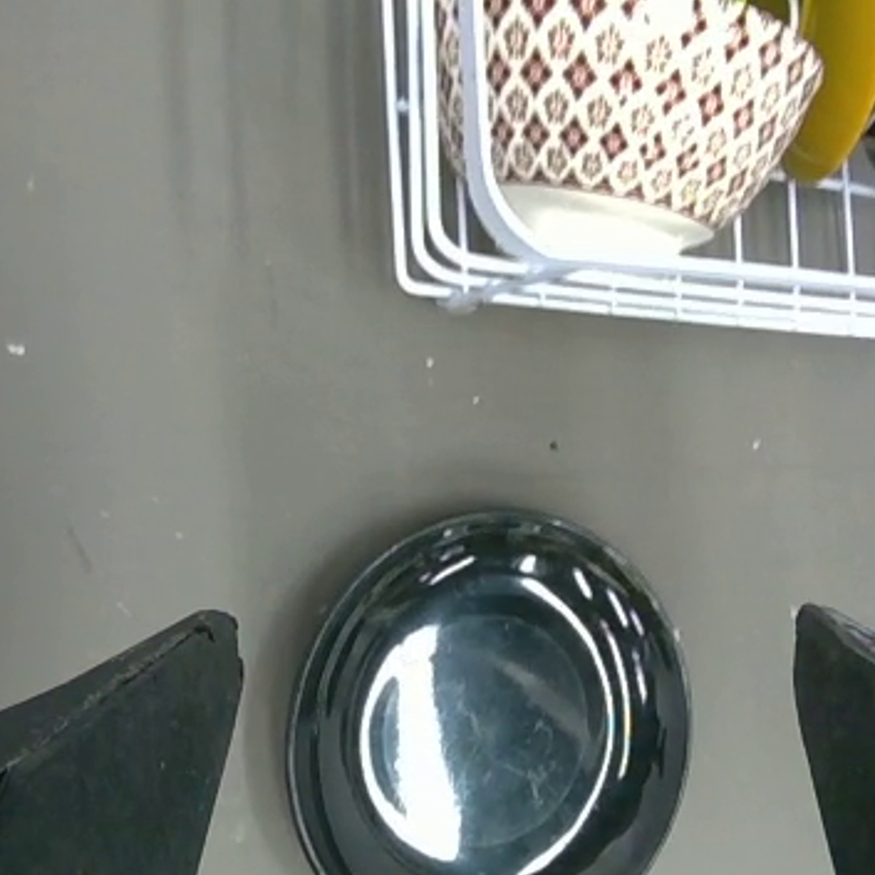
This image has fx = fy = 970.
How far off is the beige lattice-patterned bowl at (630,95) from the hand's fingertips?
15.1 cm
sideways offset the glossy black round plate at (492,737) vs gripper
Left 0.6 cm
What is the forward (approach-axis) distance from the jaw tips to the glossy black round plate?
7.2 cm
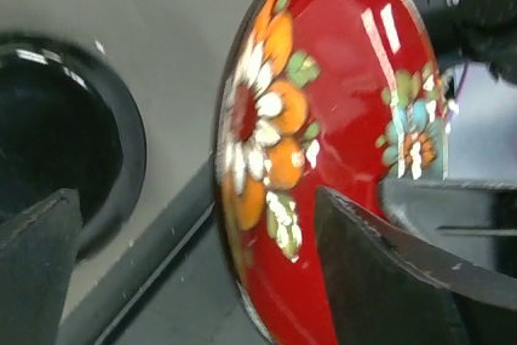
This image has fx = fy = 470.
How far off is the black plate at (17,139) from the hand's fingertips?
17.8 cm
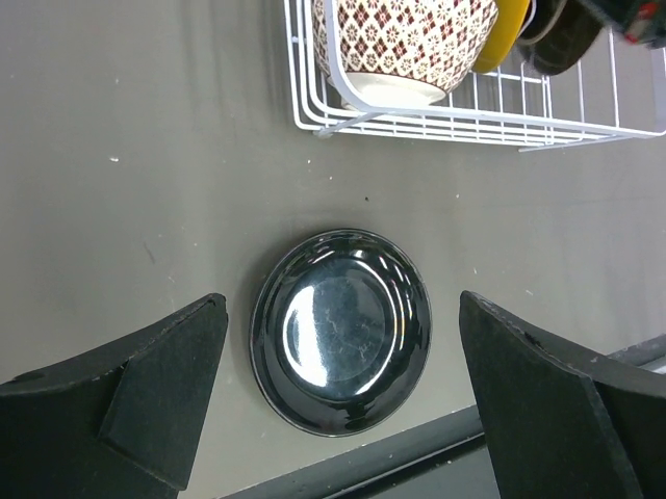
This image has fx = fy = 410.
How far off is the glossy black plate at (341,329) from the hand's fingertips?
16.3 cm
